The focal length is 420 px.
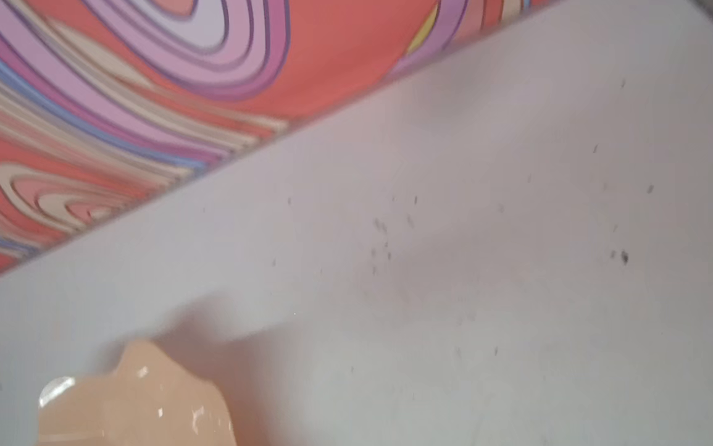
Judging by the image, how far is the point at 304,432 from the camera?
301 mm

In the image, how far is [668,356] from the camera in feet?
0.855

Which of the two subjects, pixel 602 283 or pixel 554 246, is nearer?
pixel 602 283

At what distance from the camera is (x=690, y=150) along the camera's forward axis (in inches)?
12.64

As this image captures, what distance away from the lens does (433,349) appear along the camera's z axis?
0.998ft

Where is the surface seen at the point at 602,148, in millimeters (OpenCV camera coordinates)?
(189, -51, 343)

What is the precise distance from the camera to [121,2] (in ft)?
1.284

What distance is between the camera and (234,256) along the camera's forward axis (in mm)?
407

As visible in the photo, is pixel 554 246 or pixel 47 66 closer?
pixel 554 246

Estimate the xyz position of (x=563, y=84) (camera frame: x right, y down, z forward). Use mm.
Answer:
(175, -108, 383)

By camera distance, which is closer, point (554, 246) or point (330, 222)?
point (554, 246)

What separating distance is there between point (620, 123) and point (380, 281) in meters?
0.219

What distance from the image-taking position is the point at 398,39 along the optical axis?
479 mm

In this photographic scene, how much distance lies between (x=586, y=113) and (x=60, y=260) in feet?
1.919

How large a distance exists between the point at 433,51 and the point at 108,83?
33.8cm

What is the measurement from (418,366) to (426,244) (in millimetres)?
95

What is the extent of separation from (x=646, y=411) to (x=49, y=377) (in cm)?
52.9

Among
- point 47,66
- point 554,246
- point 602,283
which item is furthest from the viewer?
point 47,66

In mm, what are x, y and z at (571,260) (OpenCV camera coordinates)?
(152, 27, 307)

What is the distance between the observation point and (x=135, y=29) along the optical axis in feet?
1.341

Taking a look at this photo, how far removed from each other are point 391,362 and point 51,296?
1.388ft

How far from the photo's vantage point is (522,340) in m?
0.289

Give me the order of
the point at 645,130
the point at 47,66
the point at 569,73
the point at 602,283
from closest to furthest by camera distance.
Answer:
the point at 602,283 < the point at 645,130 < the point at 569,73 < the point at 47,66
